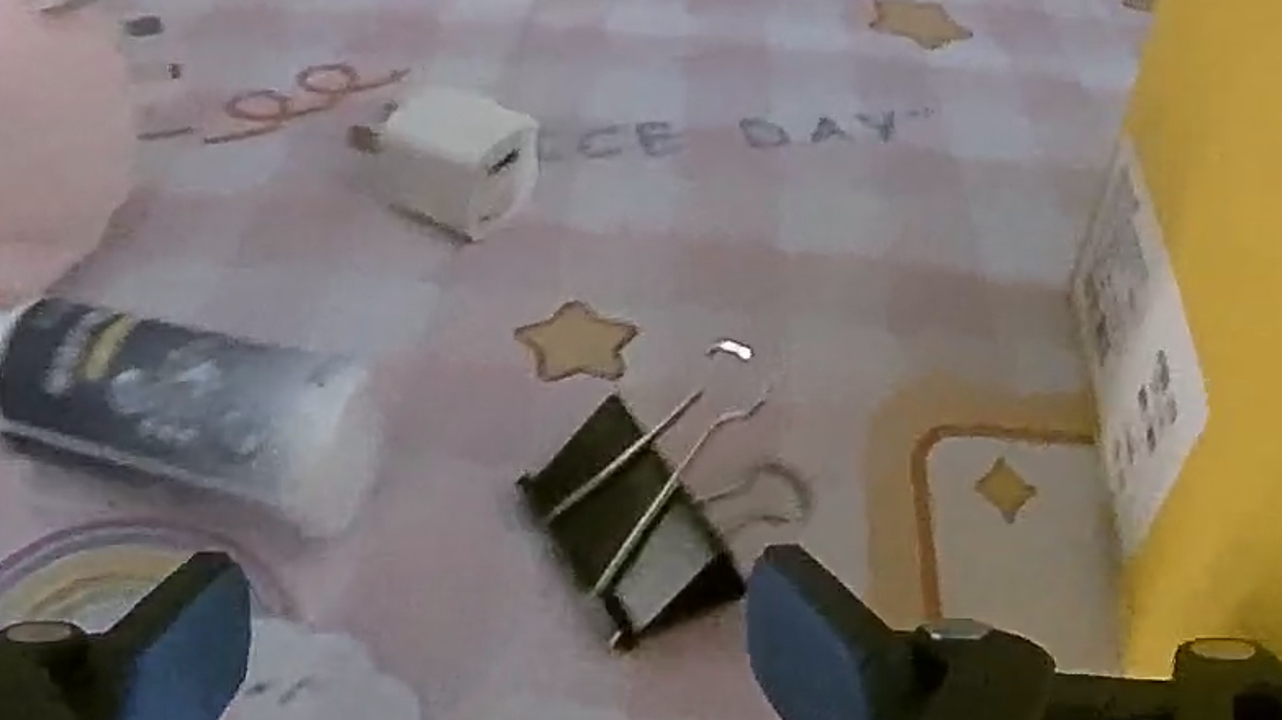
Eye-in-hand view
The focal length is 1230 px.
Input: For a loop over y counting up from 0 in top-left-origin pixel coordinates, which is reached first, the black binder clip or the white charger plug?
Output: The white charger plug
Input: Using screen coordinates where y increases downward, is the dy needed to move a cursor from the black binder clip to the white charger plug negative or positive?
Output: Negative
